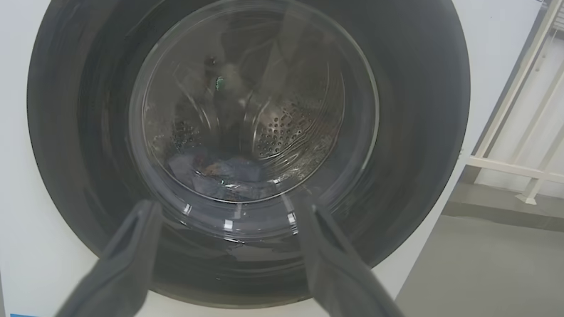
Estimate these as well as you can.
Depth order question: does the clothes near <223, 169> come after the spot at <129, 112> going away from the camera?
yep
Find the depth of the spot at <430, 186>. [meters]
It's 0.453 m away.
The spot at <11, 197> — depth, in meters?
0.390 m from the camera.
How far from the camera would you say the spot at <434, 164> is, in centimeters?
The depth is 44.2 cm.
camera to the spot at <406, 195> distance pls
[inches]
The camera is 18.1 in from the spot at <406, 195>.
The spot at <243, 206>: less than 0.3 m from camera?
nope
